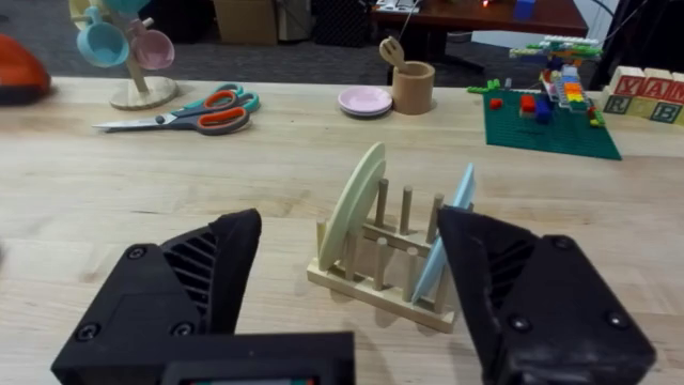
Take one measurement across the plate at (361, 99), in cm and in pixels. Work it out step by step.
Real size: about 7.8 cm
Edges: (338, 99), (391, 99)
Apparent size = 391 - 338 = 53 px
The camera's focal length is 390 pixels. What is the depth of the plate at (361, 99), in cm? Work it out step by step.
Depth = focal length * real size / apparent size = 390 * 7.8 / 53 = 57.4 cm
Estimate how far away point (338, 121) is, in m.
0.556
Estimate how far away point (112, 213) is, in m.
0.412
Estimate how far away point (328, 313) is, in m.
0.321
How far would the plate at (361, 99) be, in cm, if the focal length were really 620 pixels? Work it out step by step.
Depth = focal length * real size / apparent size = 620 * 7.8 / 53 = 91.2 cm
